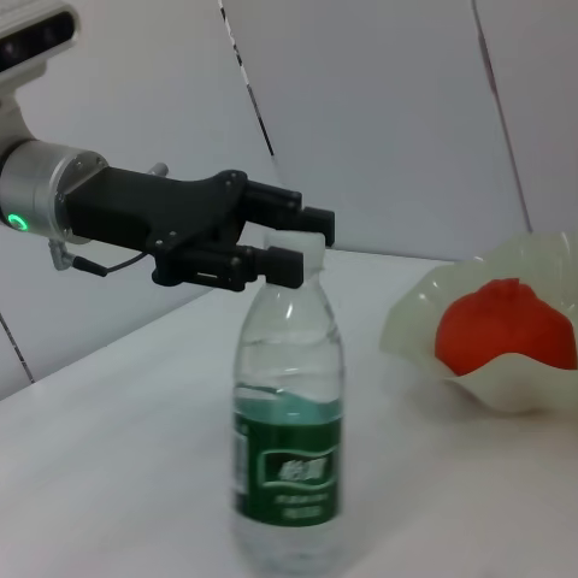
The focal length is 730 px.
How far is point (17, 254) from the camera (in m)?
0.853
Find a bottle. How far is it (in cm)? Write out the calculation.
Pixel: (288, 373)
Edges: (234, 403), (342, 403)
Size in the image = 342 - 234 = 108 px
Actual size ≈ 5.5 cm
Depth = focal length × actual size / size in the image = 730 × 5.5 / 108 = 37.2 cm
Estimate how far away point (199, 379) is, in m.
0.709
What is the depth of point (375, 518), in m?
0.423
